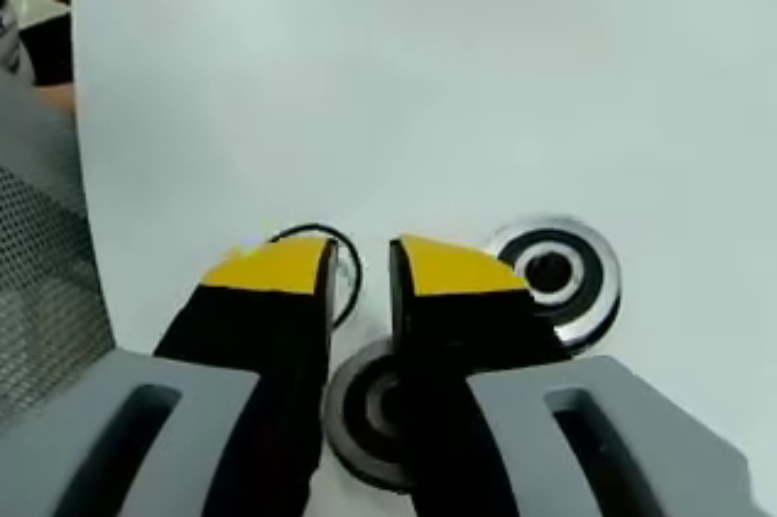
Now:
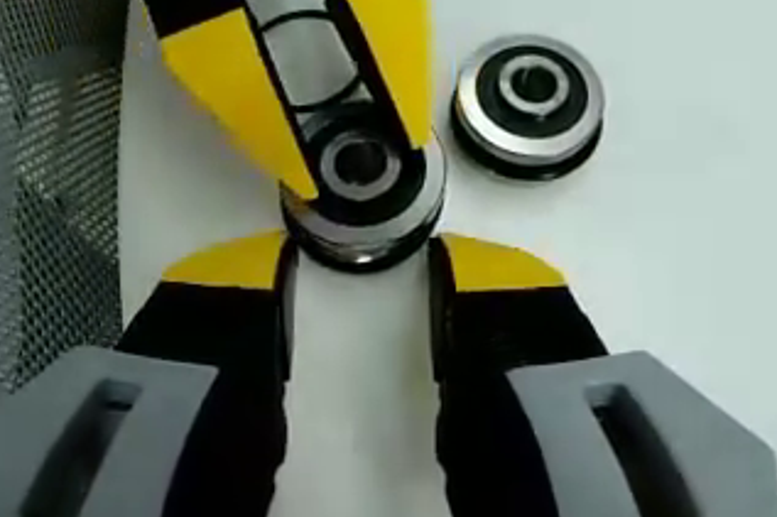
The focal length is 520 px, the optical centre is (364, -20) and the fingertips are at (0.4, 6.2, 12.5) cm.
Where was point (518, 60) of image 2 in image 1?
[530, 250]
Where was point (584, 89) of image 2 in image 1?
[598, 266]
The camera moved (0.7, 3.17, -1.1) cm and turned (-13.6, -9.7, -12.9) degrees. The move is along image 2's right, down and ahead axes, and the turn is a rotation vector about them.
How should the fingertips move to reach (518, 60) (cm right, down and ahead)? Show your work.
Match in image 1: (530, 250)
Lens distortion: too large to triangulate
Estimated depth ≈ 14.0 cm
Right of the camera ≈ 4.3 cm
Down from the camera ≈ 2.2 cm
Offset = (right, down, depth) - fingertips = (4.3, 2.2, 14.0) - (0.4, 6.2, 12.5) = (3.9, -4.0, 1.5) cm
Between the fingers? no
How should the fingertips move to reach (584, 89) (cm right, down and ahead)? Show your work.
Match in image 1: (598, 266)
Lens distortion: too large to triangulate
Estimated depth ≈ 13.3 cm
Right of the camera ≈ 6.1 cm
Down from the camera ≈ 3.0 cm
Offset = (right, down, depth) - fingertips = (6.1, 3.0, 13.3) - (0.4, 6.2, 12.5) = (5.7, -3.2, 0.8) cm
Between the fingers? no
